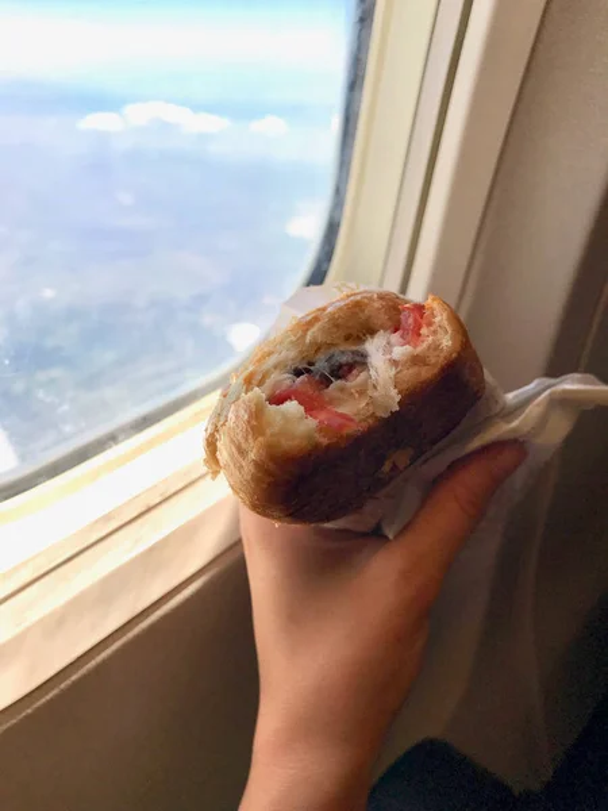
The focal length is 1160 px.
dist the sandwich near (341,404) to the point at (341,100) = 19.9 cm
the point at (422,345) range from camera = 41.8 cm
the point at (41,526) z distance from camera = 48.9 cm
spatial distance the point at (41,526) to the point at (422,345) = 18.4 cm
farther of the sandwich and the point at (341,100) = the point at (341,100)
